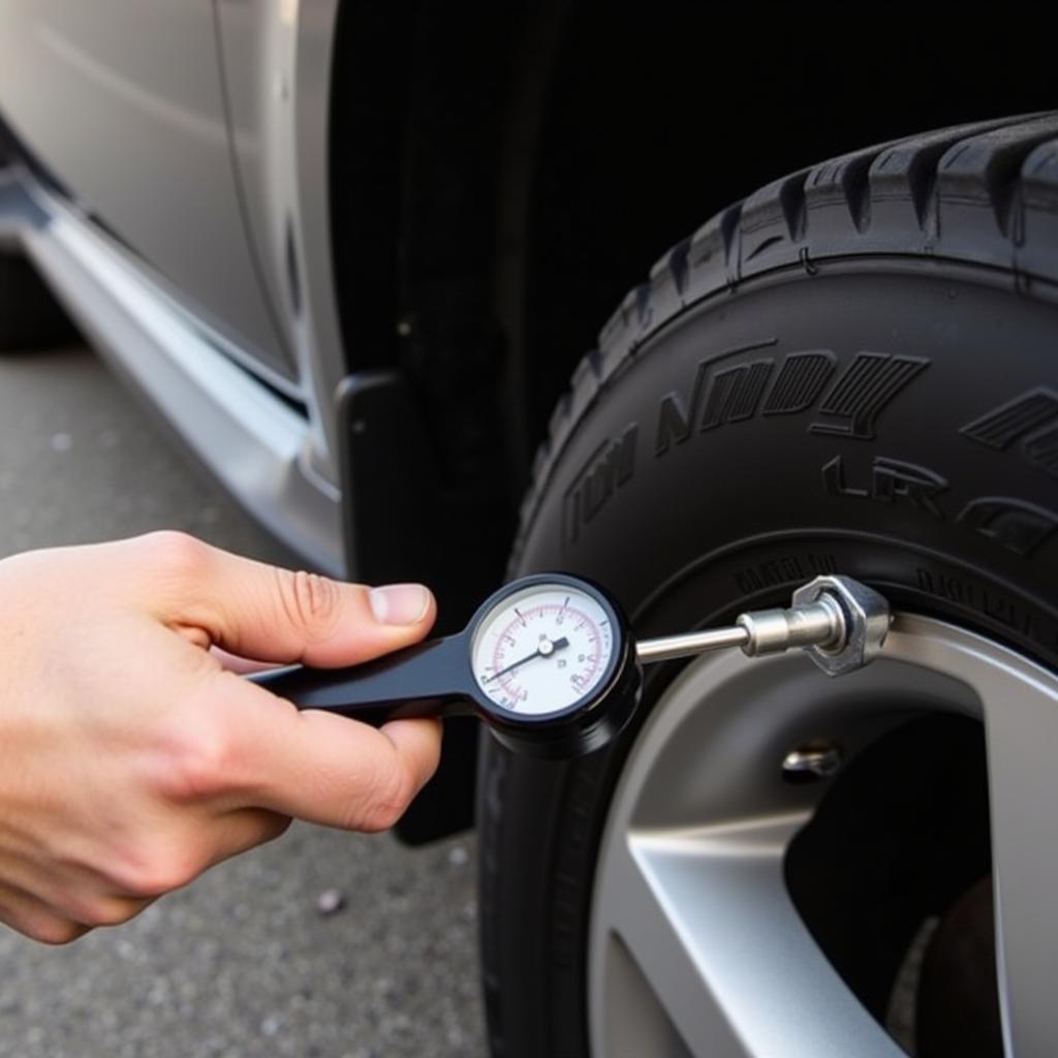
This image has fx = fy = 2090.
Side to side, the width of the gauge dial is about 1.6 in.
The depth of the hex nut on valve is 21.3 in.
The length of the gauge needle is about 1.0 in.
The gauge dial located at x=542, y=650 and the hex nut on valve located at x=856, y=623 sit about 3.4 in from each other.
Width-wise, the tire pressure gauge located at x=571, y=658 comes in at 1.9 in.
